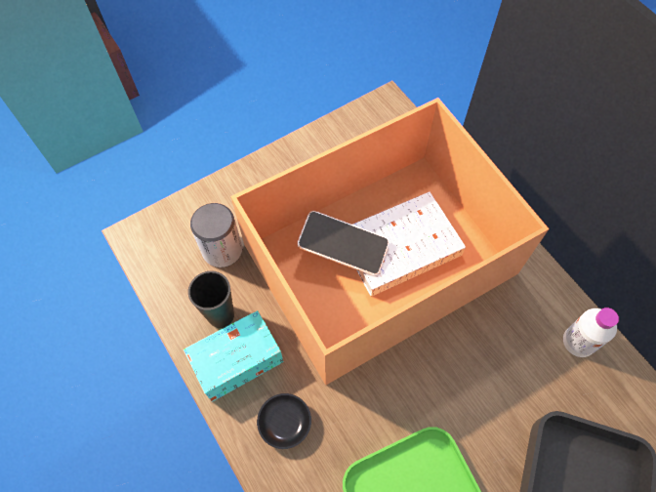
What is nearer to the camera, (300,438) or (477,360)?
(300,438)

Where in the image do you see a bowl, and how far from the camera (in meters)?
(284,421), 0.965 meters

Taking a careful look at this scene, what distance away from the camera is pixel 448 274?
1.08m

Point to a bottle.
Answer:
(591, 332)

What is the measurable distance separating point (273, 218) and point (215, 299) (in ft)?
0.57

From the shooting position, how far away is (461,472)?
3.050ft

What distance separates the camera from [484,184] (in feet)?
3.38

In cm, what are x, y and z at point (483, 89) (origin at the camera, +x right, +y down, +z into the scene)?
(39.4, -39.7, 152.5)

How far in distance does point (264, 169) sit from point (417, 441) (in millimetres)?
581

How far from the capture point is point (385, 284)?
1041 millimetres

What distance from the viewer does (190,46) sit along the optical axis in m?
2.36

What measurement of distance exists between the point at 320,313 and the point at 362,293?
3.27 inches

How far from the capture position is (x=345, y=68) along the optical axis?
2.31m

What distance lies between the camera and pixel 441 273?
1.08 meters

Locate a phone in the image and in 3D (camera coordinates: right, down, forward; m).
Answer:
[343,243], at (0.026, -0.004, 1.046)

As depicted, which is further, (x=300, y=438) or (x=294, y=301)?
(x=300, y=438)

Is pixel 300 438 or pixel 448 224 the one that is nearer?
pixel 300 438

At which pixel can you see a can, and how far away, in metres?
[217,234], 0.997 metres

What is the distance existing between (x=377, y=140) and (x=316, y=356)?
1.266ft

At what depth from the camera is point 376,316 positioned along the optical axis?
104.5 cm

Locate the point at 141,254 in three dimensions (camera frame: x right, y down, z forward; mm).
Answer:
(-341, 15, 1104)
